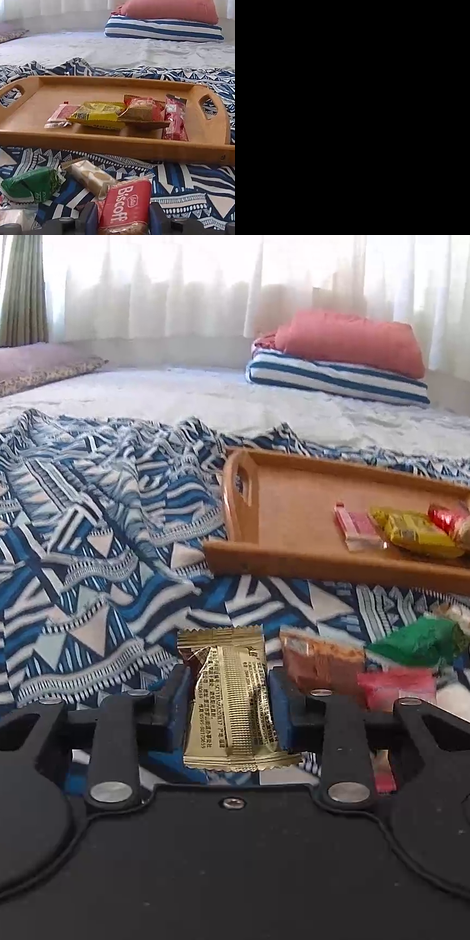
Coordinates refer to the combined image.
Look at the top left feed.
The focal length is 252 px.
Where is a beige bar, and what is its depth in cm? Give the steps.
Position in the image: (93, 178)
Endpoints: (81, 183), (96, 166)
Span in the image = √((96 - 81)² + (183 - 166)²) = 23 px
True span ≈ 2.3 cm
Depth = focal length × true span / span in the image = 252 × 2.3 / 23 = 25.2 cm
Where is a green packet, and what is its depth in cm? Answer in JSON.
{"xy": [32, 183], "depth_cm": 22.0}
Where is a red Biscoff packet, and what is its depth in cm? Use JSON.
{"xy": [125, 208], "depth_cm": 13.5}
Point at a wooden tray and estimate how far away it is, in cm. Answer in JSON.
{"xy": [18, 134], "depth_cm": 29.1}
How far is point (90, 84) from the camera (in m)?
0.501
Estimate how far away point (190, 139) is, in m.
0.324
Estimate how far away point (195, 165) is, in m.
0.287
